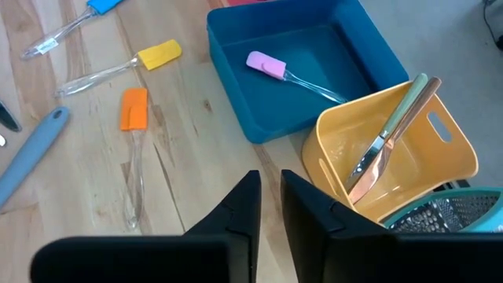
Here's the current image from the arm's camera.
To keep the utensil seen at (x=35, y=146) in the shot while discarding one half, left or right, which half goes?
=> right
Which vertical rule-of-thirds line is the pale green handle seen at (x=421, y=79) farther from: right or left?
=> left
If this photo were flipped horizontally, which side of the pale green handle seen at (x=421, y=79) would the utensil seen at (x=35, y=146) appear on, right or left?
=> right
